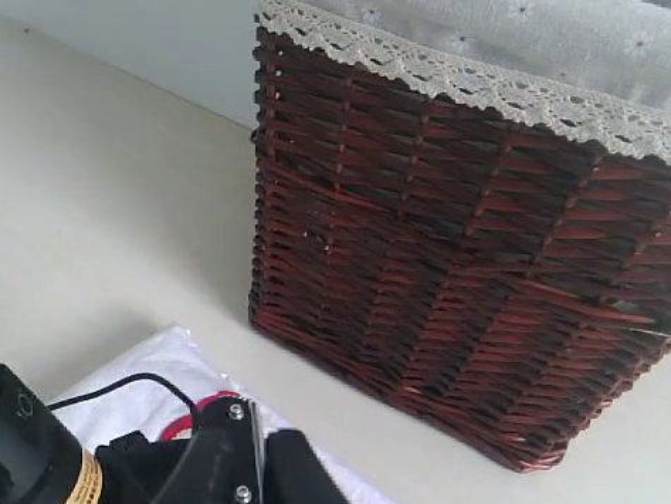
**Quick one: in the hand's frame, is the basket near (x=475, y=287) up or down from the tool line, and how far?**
Down by 0.078 m

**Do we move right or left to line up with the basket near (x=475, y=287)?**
Right

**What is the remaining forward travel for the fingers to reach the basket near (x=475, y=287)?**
Around 0.298 m

